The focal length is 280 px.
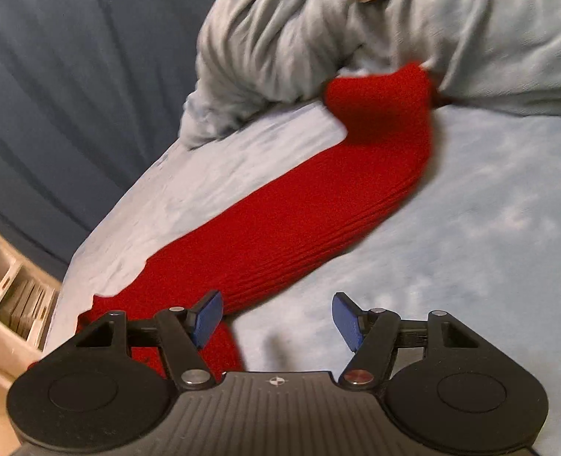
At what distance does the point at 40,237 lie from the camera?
926 mm

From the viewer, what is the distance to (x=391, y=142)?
0.24m

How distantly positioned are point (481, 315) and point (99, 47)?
53.51 inches

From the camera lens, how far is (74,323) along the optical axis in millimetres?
512

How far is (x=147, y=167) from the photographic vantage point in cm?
111.0

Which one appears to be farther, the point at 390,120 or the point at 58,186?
the point at 58,186

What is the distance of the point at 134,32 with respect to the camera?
83.3cm

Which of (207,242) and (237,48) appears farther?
(237,48)

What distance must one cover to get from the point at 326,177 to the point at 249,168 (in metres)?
0.20

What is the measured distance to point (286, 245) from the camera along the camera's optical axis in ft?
0.80

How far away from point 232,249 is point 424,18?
31.7cm

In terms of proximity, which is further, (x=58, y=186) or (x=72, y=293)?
(x=58, y=186)

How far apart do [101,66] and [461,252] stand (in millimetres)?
1297

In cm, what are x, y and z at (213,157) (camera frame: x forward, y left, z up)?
(62.0, 15.6, 16.5)

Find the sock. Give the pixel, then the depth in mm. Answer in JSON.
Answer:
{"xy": [318, 206], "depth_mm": 256}

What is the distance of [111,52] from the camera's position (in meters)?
0.82

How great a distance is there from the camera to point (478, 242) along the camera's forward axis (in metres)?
0.15

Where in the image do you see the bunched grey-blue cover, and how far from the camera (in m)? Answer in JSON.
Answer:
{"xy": [281, 39], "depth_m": 0.365}

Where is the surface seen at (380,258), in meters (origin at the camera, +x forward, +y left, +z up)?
(0.191, -0.072, -0.021)
